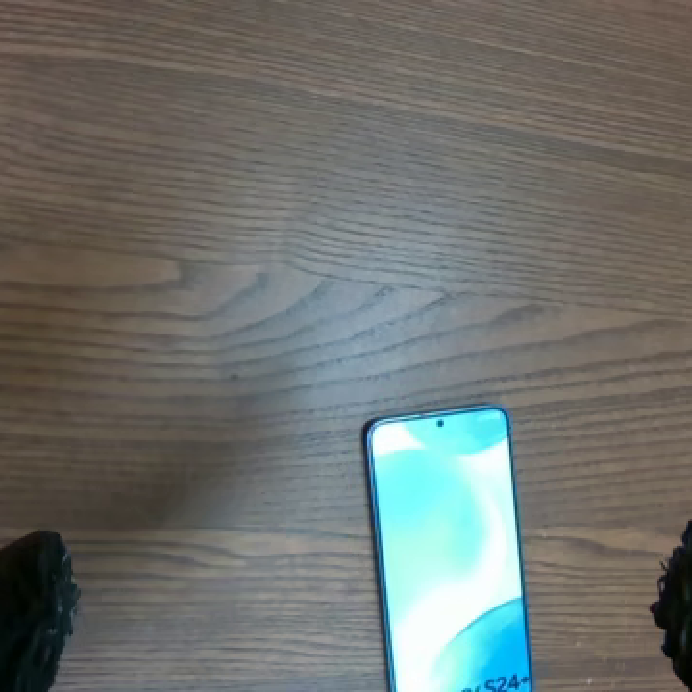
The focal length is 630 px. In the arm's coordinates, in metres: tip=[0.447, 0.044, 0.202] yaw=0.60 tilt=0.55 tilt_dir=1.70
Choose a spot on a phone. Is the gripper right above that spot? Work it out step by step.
Phone: pixel (441, 460)
Spot straight below the gripper: (257, 429)
Offset right in the image ≈ 0.089 m
Offset up in the image ≈ -0.016 m
Image right, in the arm's axes = (cos(yaw), sin(yaw)) = (cos(0.60), sin(0.60)) = (0.825, 0.565)
Image up, in the arm's axes = (-sin(yaw), cos(yaw)) = (-0.565, 0.825)
Move = offset right · image right + offset up · image up = 0.089 · (0.825, 0.565) + (-0.016) · (-0.565, 0.825) = (0.082, 0.037) m
New position = tip + move = (0.447, 0.044) + (0.082, 0.037) = (0.529, 0.081) m
Distance to move = √(0.082² + 0.037²) = 0.090 m
Lined up (within 0.02 m)? 0.090 ≥ 0.02, so no
